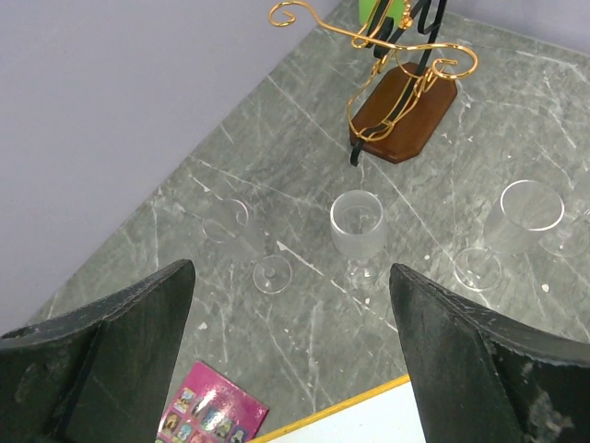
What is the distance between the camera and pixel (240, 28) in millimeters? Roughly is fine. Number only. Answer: 657
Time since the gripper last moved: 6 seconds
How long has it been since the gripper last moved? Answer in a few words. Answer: 6 seconds
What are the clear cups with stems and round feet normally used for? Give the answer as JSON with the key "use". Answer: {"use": "drinking"}
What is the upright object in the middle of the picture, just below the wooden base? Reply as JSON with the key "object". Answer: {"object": "stemmed glass"}
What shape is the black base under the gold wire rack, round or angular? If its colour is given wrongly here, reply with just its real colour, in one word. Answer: Brown
